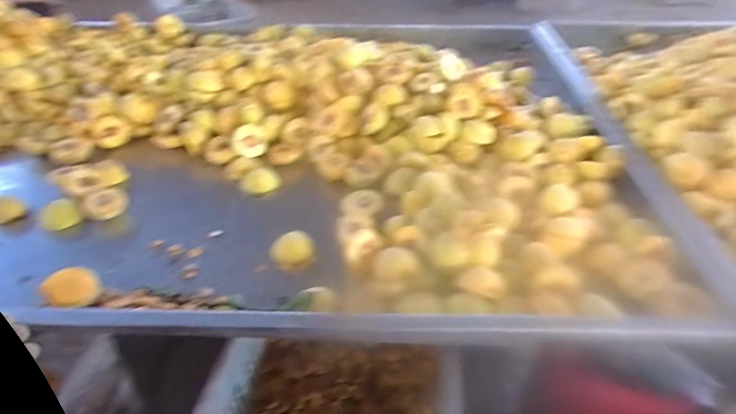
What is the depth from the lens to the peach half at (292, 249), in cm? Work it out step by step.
Edges: (268, 249), (315, 249)
Actual size parallel to the image plane ≈ 7.1 cm
Size in the image = 315 - 268 = 47 px
Focal length ≈ 490 px
Distance from the camera = focal length * actual size / size in the image = 490 * 7.1 / 47 = 74.0 cm
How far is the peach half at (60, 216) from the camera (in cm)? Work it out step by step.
Edges: (40, 224), (78, 207)
Actual size parallel to the image plane ≈ 6.8 cm
Size in the image = sqrt((78 - 40)^2 + (224 - 207)^2) = 42 px
Distance from the camera = focal length * actual size / size in the image = 490 * 6.8 / 42 = 79.3 cm
